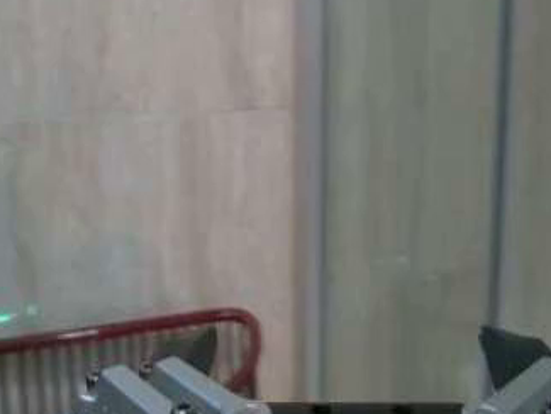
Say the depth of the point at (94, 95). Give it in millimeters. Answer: 680 millimeters
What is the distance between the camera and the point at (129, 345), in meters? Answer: 0.73 meters
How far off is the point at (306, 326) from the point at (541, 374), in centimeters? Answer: 62 centimeters
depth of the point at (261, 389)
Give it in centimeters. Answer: 80 centimeters
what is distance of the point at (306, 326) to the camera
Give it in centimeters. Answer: 76 centimeters
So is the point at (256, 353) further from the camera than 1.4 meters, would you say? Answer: no
